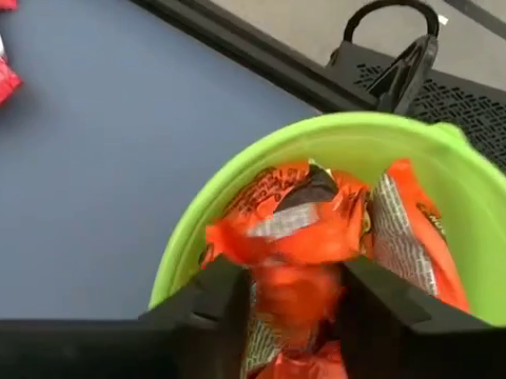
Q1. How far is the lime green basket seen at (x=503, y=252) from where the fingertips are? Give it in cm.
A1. 8.6cm

